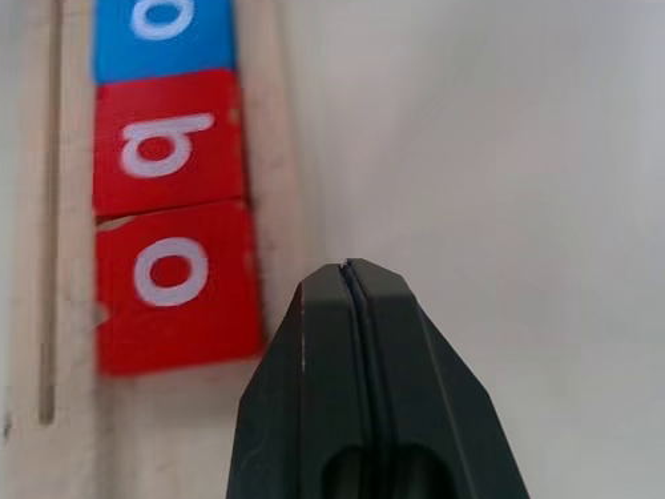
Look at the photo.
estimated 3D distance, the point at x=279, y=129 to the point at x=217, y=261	3.3 centimetres
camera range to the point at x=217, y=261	9.9 centimetres
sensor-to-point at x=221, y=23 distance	11.4 centimetres
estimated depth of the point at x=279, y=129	11.2 centimetres
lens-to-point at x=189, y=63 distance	11.3 centimetres
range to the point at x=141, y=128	10.9 centimetres
